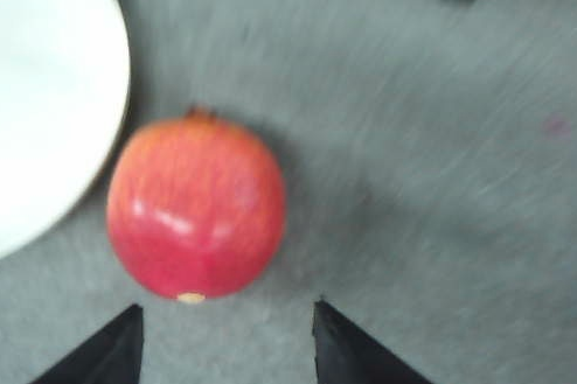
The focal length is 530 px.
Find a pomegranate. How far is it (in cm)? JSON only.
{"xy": [196, 201], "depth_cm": 19.5}
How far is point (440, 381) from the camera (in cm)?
23.0
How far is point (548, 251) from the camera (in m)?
0.23
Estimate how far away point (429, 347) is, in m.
0.23
